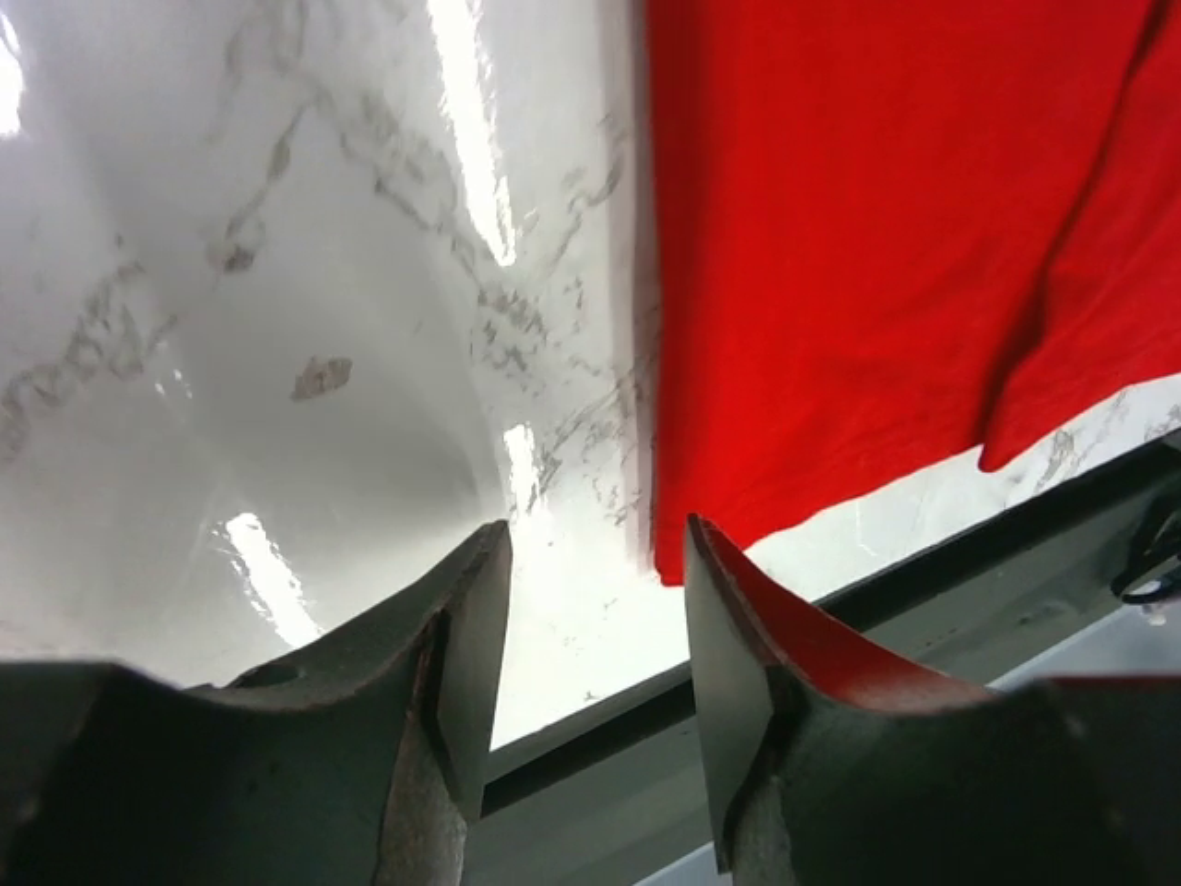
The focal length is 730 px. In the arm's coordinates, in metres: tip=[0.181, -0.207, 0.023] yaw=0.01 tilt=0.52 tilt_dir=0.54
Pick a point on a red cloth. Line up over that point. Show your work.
Red cloth: pixel (919, 207)
Going straight down, the gripper lands at: (556, 485)
Gap right in the image ≈ 0.089 m
Gap up in the image ≈ 0.051 m
Image right, in the arm's axes = (cos(yaw), sin(yaw)) = (cos(0.01), sin(0.01)) = (1.000, 0.010)
Image up, in the arm's axes = (-sin(yaw), cos(yaw)) = (-0.010, 1.000)
Move = gap right · image right + gap up · image up = 0.089 · (1.000, 0.010) + 0.051 · (-0.010, 1.000) = (0.088, 0.052) m
Target = tip + move = (0.181, -0.207) + (0.088, 0.052) = (0.269, -0.155) m
Distance to move = √(0.088² + 0.052²) = 0.102 m
Lined up before moving (within 0.02 m)? 0.102 ≥ 0.02, so no
